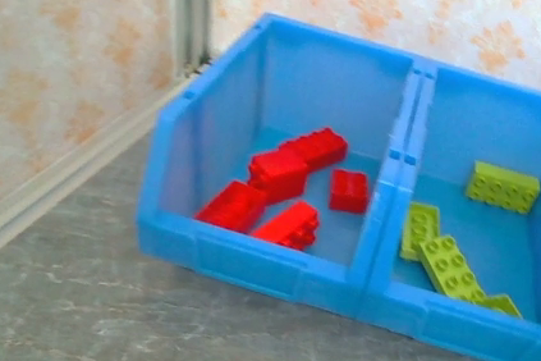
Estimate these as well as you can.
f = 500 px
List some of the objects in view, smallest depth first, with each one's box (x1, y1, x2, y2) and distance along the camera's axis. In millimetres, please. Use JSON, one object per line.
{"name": "red toy brick", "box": [252, 201, 320, 250], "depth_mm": 370}
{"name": "green toy brick", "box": [477, 294, 522, 319], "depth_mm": 370}
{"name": "red toy brick", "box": [194, 180, 267, 233], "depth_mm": 388}
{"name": "green toy brick", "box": [418, 236, 486, 305], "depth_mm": 389}
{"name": "red toy brick", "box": [248, 148, 308, 204], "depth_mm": 414}
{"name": "green toy brick", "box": [400, 202, 440, 261], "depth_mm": 432}
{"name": "red toy brick", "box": [329, 169, 370, 214], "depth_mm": 443}
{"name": "red toy brick", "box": [280, 127, 348, 172], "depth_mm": 471}
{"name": "green toy brick", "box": [466, 161, 541, 214], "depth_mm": 476}
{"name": "blue plastic bin", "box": [137, 15, 422, 316], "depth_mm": 479}

